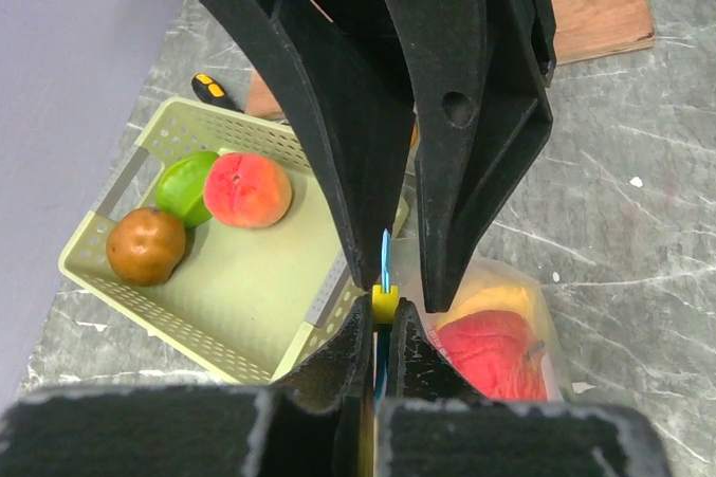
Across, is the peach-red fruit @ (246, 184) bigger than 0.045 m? Yep
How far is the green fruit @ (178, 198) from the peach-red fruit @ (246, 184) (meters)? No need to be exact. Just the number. 0.10
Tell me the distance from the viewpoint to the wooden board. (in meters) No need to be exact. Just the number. 0.43
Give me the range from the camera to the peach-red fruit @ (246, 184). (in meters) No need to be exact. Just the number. 0.42
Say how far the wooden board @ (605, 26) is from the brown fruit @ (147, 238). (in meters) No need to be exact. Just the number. 0.49
